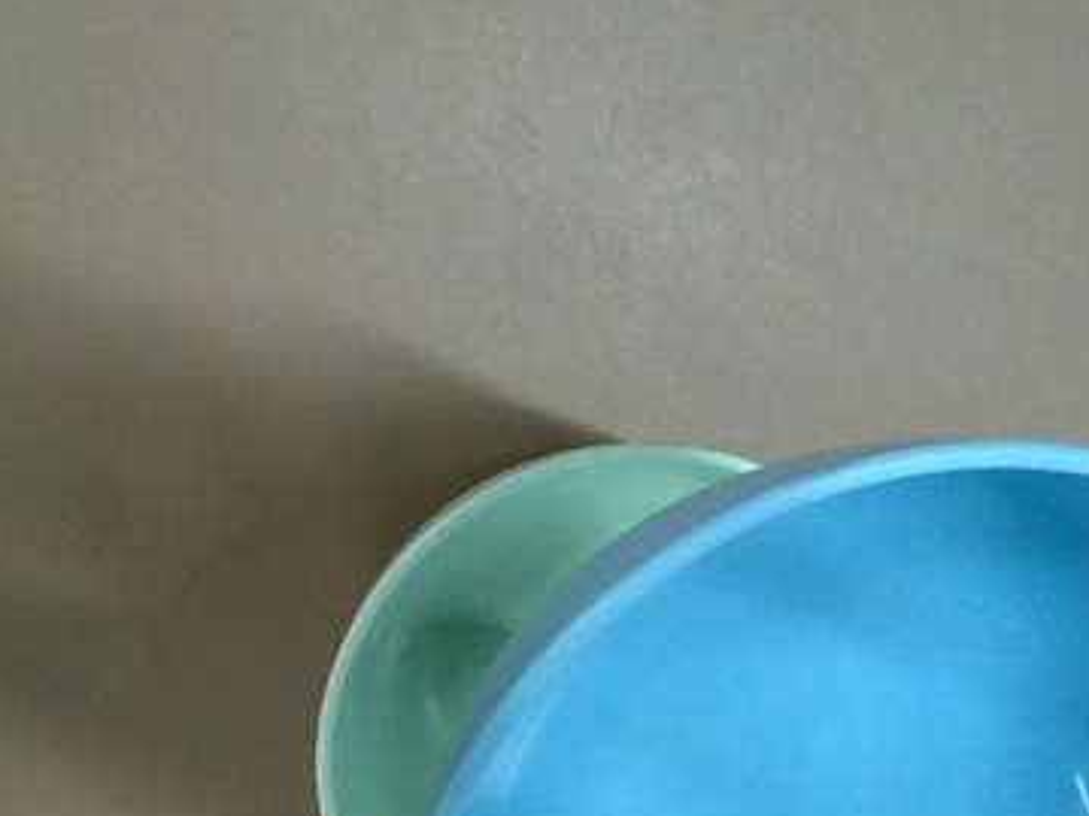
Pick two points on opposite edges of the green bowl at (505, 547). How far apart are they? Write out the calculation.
Real size ≈ 10.0 cm
Opposite edges: (318, 801), (633, 444)
Apparent size = sqrt((633 - 318)^2 + (801 - 444)^2) = 476 px
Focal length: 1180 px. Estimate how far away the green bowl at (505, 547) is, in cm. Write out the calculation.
Depth = focal length * real size / apparent size = 1180 * 10.0 / 476 = 24.8 cm
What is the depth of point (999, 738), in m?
0.177
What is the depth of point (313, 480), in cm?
28.1
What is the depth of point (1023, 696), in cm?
17.3
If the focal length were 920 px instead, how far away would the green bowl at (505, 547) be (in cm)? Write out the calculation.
Depth = focal length * real size / apparent size = 920 * 10.0 / 476 = 19.3 cm
